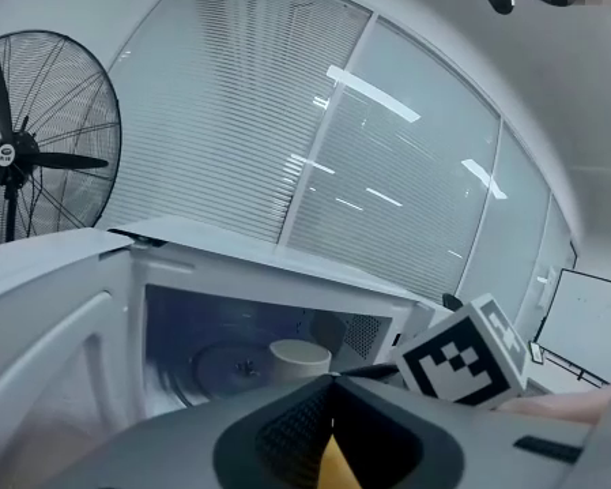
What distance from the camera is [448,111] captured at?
3.096 ft

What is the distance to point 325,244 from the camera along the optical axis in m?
0.88

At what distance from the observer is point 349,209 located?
88.9 cm

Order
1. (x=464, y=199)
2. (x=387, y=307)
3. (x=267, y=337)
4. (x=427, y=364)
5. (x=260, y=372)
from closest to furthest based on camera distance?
(x=427, y=364) < (x=387, y=307) < (x=260, y=372) < (x=267, y=337) < (x=464, y=199)

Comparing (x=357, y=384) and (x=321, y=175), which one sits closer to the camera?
(x=357, y=384)

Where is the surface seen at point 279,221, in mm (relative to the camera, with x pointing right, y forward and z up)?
(-105, 845, 95)

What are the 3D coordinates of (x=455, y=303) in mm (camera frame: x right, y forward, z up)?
(752, 845, -276)

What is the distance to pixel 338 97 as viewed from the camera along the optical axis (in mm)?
838

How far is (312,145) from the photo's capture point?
0.84 metres

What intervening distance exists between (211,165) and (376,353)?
0.84m

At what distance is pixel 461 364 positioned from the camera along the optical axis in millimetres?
89

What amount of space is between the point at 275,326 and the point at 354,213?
62.7 cm

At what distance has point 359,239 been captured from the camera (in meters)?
0.91

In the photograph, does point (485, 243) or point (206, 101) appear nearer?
point (206, 101)

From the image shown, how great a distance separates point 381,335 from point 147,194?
0.94 metres

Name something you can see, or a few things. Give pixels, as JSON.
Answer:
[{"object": "fan", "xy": [14, 150]}]

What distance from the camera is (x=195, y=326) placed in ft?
1.20

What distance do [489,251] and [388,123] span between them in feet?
3.49
